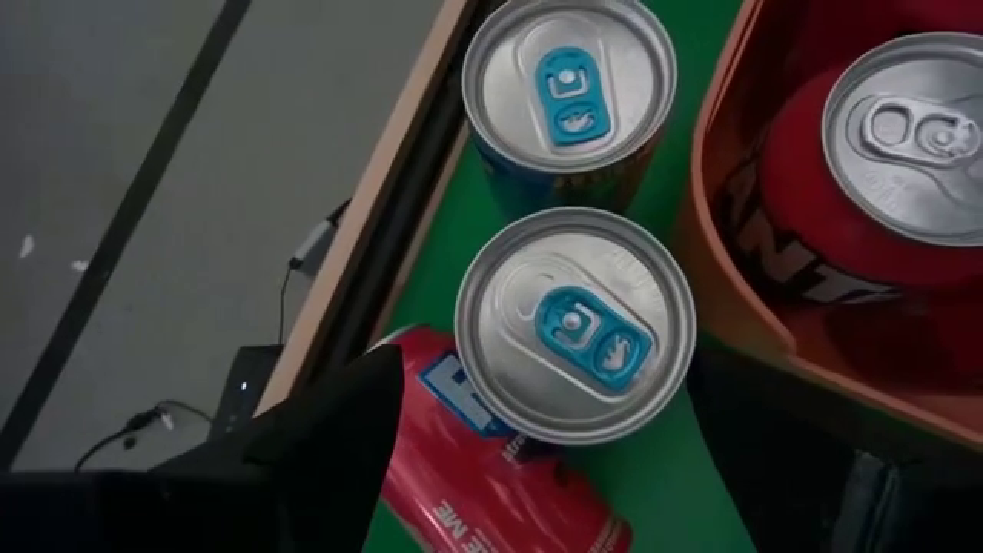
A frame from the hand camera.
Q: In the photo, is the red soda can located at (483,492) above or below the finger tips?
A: In the photo, the red soda can located at (483,492) is below the finger tips.
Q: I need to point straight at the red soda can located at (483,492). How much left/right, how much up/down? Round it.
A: 1 centimeter to the left and 7 centimeters down in the gripper's own frame.
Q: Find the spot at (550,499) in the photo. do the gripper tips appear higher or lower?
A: In the photo, the gripper tips appear higher than the spot at (550,499).
